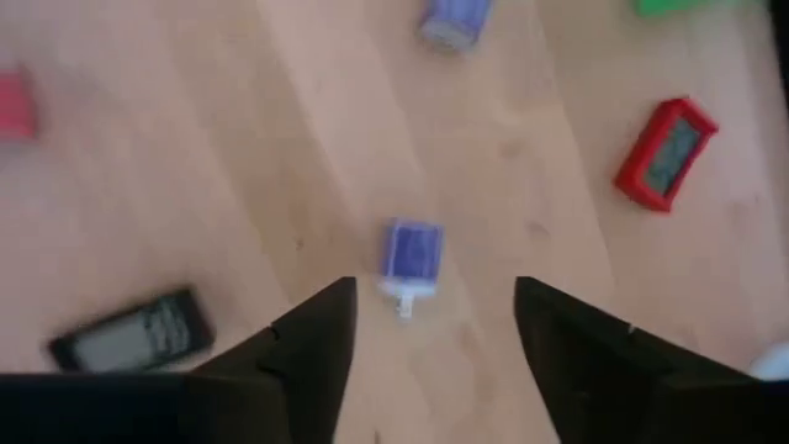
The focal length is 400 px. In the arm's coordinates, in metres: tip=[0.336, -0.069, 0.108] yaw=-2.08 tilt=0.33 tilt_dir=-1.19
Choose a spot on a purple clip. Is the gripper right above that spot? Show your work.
Purple clip: pixel (411, 257)
Spot straight below the gripper: (373, 238)
Error right in the image ≈ 0.021 m
Error up in the image ≈ -0.011 m
Image right, in the arm's axes = (cos(yaw), sin(yaw)) = (cos(-2.08), sin(-2.08)) = (-0.487, -0.873)
Image up, in the arm's axes = (-sin(yaw), cos(yaw)) = (0.873, -0.487)
Move = error right × image right + error up × image up = 0.021 × (-0.487, -0.873) + (-0.011) × (0.873, -0.487) = (-0.020, -0.013) m
Goal = tip + move = (0.336, -0.069) + (-0.020, -0.013) = (0.316, -0.082) m
Length of the move = √((-0.020)² + (-0.013)²) = 0.024 m
Lined up (within 0.02 m)? 0.024 ≥ 0.02, so no
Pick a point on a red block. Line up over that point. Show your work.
Red block: pixel (667, 156)
Spot straight below the gripper: (373, 238)
Error right in the image ≈ 0.187 m
Error up in the image ≈ 0.047 m
Image right, in the arm's axes = (cos(yaw), sin(yaw)) = (cos(-2.08), sin(-2.08)) = (-0.487, -0.873)
Image up, in the arm's axes = (-sin(yaw), cos(yaw)) = (0.873, -0.487)
Move = error right × image right + error up × image up = 0.187 × (-0.487, -0.873) + 0.047 × (0.873, -0.487) = (-0.050, -0.186) m
Goal = tip + move = (0.336, -0.069) + (-0.050, -0.186) = (0.286, -0.255) m
Length of the move = √((-0.050)² + (-0.186)²) = 0.193 m
Already lined up (within 0.02 m)? 0.193 ≥ 0.02, so no
